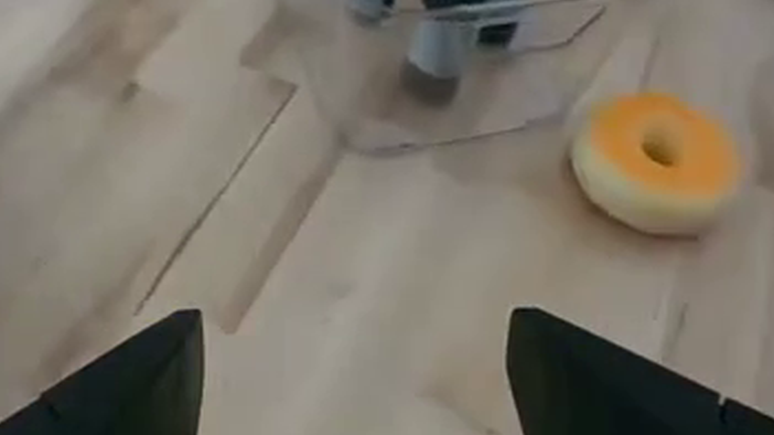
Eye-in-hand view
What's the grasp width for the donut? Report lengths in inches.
3.1 inches
